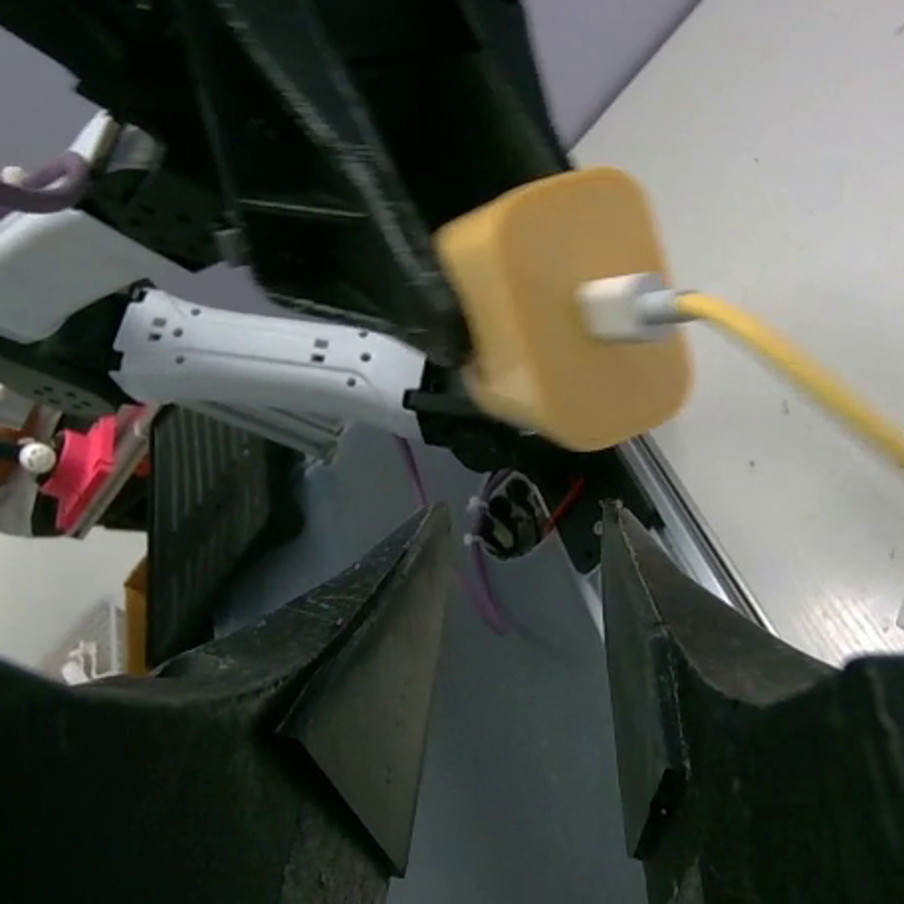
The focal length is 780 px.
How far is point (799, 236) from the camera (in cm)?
52.3
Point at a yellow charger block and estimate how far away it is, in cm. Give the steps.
Position in the image: (520, 254)
Edges: (531, 183), (596, 449)
Apparent size = sqrt((596 - 531)**2 + (449 - 183)**2) = 274 px
Real size ~ 5.2 cm
Distance from the camera = focal length * real size / apparent size = 780 * 5.2 / 274 = 14.8 cm
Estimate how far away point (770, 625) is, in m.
0.438
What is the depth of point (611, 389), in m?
0.153
